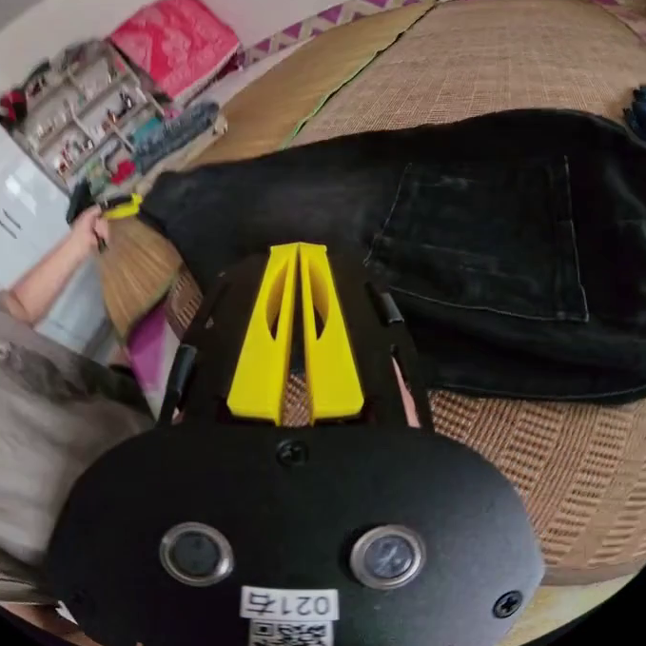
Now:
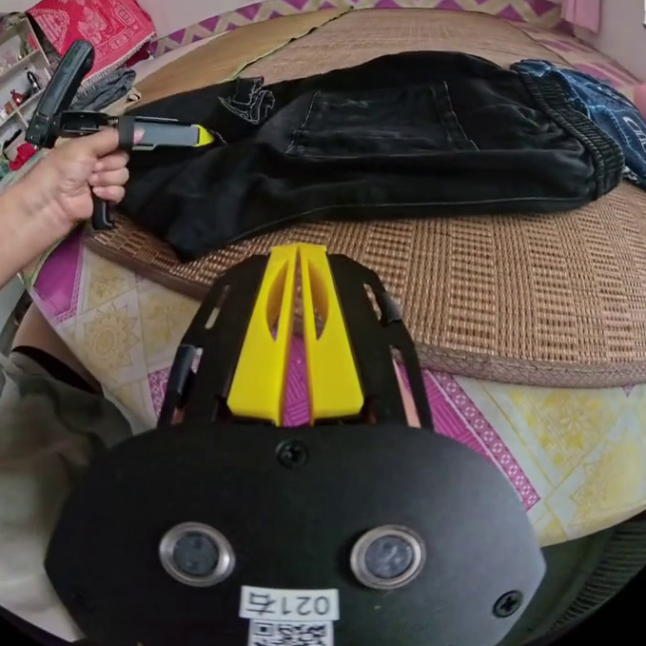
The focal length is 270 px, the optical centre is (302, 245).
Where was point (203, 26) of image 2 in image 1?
[286, 34]
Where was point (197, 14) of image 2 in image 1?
[278, 23]
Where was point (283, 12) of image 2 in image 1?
[365, 13]
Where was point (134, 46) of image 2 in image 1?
[222, 59]
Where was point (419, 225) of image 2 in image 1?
[491, 403]
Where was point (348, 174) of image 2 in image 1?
[426, 334]
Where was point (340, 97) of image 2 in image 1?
[434, 172]
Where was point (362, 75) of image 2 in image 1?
[460, 140]
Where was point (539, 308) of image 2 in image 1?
[566, 517]
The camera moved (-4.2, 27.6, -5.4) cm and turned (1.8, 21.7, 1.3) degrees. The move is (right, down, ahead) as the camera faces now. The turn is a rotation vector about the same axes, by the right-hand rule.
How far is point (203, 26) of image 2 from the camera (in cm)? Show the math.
In image 1: (286, 34)
Lens distortion: too large to triangulate
Depth ~ 318.4 cm
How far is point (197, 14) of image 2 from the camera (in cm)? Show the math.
In image 1: (278, 23)
Lens distortion: too large to triangulate
Depth ~ 304.8 cm
